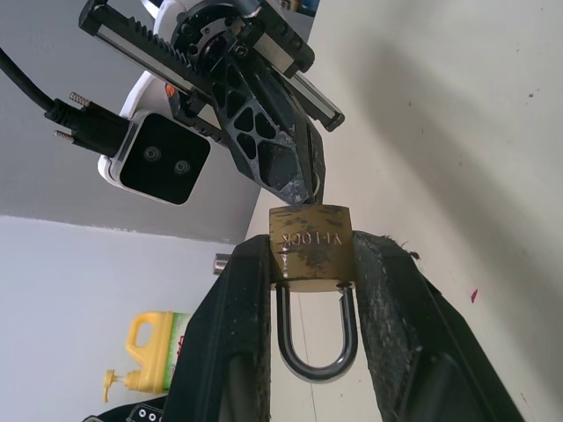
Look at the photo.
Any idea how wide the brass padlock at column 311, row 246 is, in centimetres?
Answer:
2.1 centimetres
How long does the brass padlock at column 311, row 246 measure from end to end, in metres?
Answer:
0.047 metres
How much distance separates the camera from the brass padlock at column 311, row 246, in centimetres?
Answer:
9.2 centimetres
